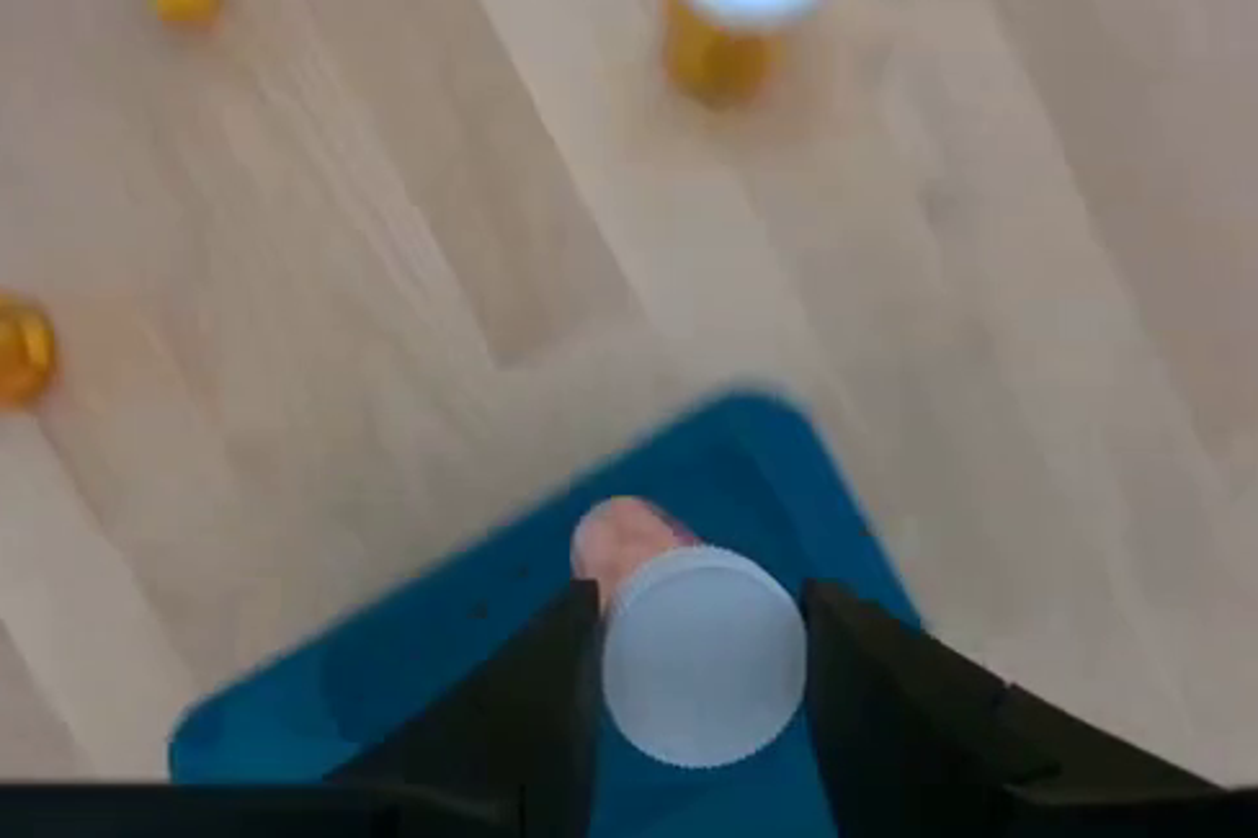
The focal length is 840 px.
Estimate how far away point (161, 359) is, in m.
0.27
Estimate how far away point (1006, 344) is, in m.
0.26
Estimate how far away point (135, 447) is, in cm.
26.9
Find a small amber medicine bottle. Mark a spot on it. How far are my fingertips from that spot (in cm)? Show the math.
Where the fingertips would meet: pixel (696, 610), depth: about 10.9 cm
Small amber medicine bottle: pixel (710, 65), depth: about 24.5 cm
Forward = object depth - fingertip depth = 24.5 - 10.9 = 13.6 cm
Right of the fingertips: about 1.7 cm
Down from the fingertips: about -13.7 cm
Total distance = sqrt(forward^2 + right^2 + down^2) = sqrt(13.6^2 + 1.7^2 + (-13.7)^2) = 19.4 cm
